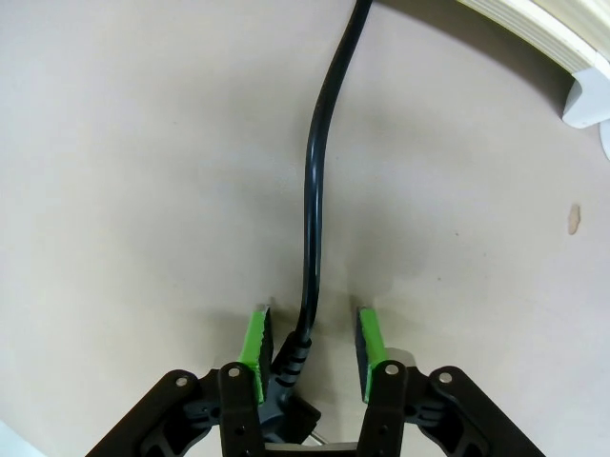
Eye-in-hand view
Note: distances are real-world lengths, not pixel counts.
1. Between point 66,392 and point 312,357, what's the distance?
about 18 cm
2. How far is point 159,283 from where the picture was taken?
about 16 cm
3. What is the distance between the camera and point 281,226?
about 15 cm
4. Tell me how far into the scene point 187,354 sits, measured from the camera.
about 17 cm
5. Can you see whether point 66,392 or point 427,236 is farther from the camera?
point 66,392
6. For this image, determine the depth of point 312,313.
about 15 cm
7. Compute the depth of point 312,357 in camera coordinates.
about 16 cm
